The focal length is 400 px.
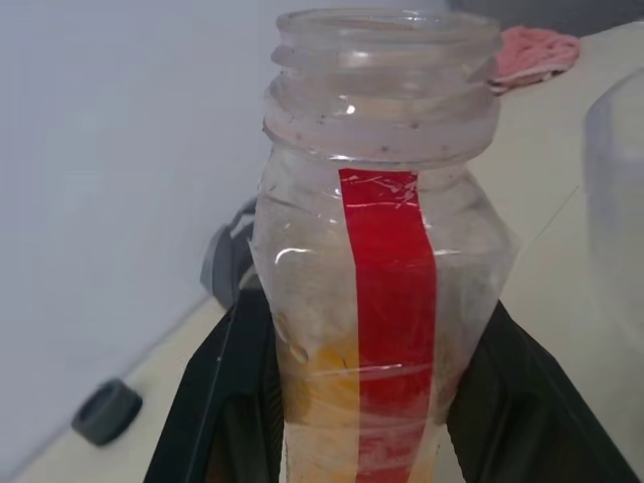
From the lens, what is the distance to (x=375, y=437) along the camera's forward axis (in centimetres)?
6.9

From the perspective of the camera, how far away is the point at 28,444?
48.0 cm

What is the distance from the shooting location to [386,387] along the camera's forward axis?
0.064 metres

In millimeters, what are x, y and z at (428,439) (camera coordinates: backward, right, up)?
(-73, 19, -36)

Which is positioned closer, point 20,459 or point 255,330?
point 255,330

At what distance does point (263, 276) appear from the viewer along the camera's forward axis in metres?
0.065

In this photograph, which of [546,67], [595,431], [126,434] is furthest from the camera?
[546,67]

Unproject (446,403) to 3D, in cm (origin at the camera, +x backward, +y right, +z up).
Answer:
(-7.0, 2.1, -2.8)

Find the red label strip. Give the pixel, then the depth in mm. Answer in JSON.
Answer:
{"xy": [390, 313], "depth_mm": 59}

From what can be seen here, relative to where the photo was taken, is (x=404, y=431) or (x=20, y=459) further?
(x=20, y=459)

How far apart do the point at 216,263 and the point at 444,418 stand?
0.398 m

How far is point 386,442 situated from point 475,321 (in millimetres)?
27

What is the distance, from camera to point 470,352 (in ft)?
0.216

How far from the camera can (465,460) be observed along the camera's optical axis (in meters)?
0.070

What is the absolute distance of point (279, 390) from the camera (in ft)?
0.224

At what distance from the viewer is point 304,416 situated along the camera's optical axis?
0.230ft

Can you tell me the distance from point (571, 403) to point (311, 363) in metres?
0.040

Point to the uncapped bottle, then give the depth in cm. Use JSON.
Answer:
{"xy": [381, 273], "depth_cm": 5.7}
